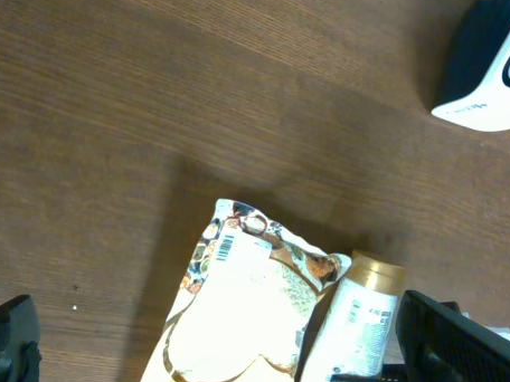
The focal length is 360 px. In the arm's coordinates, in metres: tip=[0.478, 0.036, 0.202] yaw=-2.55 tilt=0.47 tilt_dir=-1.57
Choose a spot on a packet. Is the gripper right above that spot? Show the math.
Packet: at (260, 275)
Where the gripper would land: (148, 207)
Error right in the image ≈ 0.090 m
Error up in the image ≈ -0.057 m
Image right, in the arm's axes = (cos(yaw), sin(yaw)) = (cos(-2.55), sin(-2.55)) = (-0.830, -0.558)
Image up, in the arm's axes = (-sin(yaw), cos(yaw)) = (0.558, -0.830)
Move = error right × image right + error up × image up = 0.090 × (-0.830, -0.558) + (-0.057) × (0.558, -0.830) = (-0.107, -0.003) m
Target = tip + move = (0.478, 0.036) + (-0.107, -0.003) = (0.371, 0.033) m
Distance to move = √((-0.107)² + (-0.003)²) = 0.107 m
Lined up (within 0.02 m)? 0.107 ≥ 0.02, so no
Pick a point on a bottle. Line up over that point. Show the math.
Bottle: at (349, 344)
Where the gripper would land: (148, 207)
Error right in the image ≈ 0.175 m
Error up in the image ≈ -0.126 m
Image right, in the arm's axes = (cos(yaw), sin(yaw)) = (cos(-2.55), sin(-2.55)) = (-0.830, -0.558)
Image up, in the arm's axes = (-sin(yaw), cos(yaw)) = (0.558, -0.830)
Move = error right × image right + error up × image up = 0.175 × (-0.830, -0.558) + (-0.126) × (0.558, -0.830) = (-0.216, 0.007) m
Target = tip + move = (0.478, 0.036) + (-0.216, 0.007) = (0.262, 0.043) m
Distance to move = √((-0.216)² + 0.007²) = 0.216 m
Lined up before moving (within 0.02 m)? 0.216 ≥ 0.02, so no
